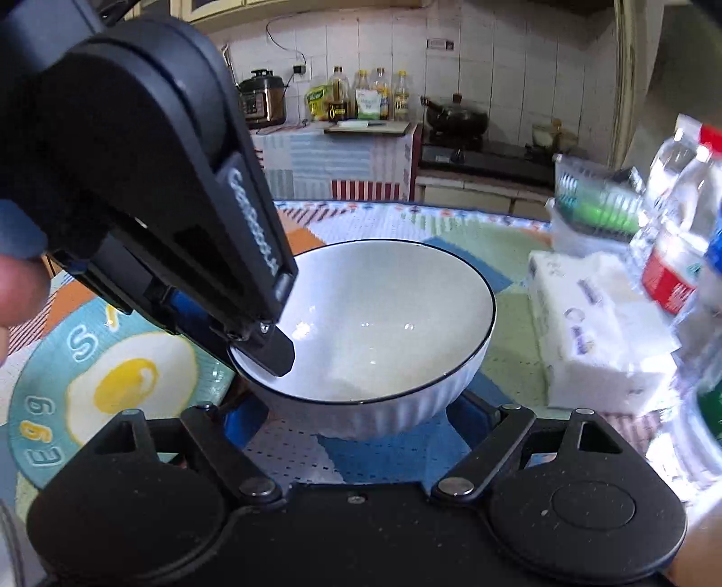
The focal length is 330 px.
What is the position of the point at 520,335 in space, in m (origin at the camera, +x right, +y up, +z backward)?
(0.135, -0.017, -0.252)

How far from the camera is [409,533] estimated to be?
0.047 metres

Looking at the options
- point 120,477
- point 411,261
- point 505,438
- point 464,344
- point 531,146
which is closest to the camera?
point 120,477

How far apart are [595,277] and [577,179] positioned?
0.127m

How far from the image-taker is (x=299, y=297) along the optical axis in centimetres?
16.5

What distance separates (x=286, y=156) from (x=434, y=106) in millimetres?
577

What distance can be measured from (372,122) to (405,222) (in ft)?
3.122

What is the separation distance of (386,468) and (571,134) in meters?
1.404

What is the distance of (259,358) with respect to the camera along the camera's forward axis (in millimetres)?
122

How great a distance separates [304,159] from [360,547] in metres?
1.251

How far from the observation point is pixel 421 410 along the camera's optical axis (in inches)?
3.77

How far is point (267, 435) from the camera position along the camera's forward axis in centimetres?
19.1

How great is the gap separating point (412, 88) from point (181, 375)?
1.506m

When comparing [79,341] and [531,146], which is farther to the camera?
[531,146]

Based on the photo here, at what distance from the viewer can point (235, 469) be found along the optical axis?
2.39 inches

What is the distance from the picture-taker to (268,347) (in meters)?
0.123

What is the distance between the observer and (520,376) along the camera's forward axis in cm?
21.8

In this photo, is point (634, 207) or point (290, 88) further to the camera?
point (290, 88)

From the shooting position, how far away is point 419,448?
0.181m

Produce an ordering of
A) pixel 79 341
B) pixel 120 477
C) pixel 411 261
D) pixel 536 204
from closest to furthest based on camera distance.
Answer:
pixel 120 477 → pixel 411 261 → pixel 79 341 → pixel 536 204

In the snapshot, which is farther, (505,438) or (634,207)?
(634,207)

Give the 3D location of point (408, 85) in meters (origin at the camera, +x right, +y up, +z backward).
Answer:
(0.235, 1.006, -1.223)

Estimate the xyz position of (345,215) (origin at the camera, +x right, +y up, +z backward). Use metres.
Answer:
(-0.013, 0.135, -0.449)
